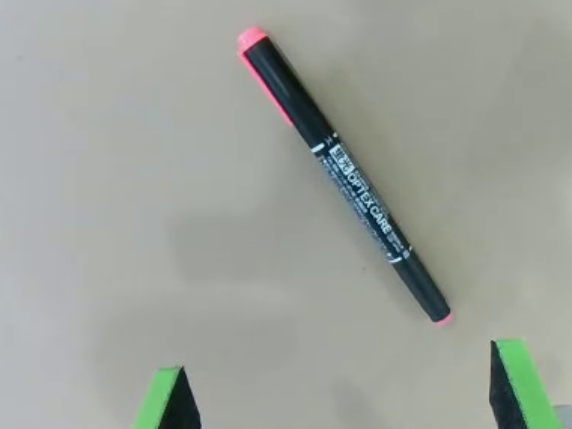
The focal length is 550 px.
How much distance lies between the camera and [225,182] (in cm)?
21.6

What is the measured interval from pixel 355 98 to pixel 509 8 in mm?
65

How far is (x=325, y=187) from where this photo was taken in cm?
20.9

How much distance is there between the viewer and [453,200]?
0.201 metres

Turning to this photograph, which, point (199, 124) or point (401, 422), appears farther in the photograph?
point (401, 422)

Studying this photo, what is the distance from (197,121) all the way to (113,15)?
5.5 cm

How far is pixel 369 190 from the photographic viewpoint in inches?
7.81

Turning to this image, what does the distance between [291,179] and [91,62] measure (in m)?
0.095

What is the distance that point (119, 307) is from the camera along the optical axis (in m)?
0.248

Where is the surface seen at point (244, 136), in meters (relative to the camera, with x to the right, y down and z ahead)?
(-0.016, -0.030, 0.207)

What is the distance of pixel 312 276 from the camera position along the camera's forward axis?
0.732 ft

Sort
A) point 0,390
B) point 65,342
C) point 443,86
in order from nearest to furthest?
point 443,86 → point 65,342 → point 0,390

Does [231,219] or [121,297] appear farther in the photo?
[121,297]

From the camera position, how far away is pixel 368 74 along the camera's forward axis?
19.1 cm

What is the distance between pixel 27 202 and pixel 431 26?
0.628ft

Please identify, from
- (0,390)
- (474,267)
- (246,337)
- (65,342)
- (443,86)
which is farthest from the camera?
(0,390)

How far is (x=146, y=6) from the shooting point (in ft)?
0.644

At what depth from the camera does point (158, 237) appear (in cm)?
23.0

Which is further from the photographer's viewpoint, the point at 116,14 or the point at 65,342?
the point at 65,342

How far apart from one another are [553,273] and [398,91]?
98 millimetres

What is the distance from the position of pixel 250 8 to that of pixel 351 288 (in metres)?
0.118

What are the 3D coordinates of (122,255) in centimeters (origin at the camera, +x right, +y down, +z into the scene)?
(-7.3, 1.8, 23.7)

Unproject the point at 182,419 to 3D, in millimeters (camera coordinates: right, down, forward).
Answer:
(-29, 55, 140)
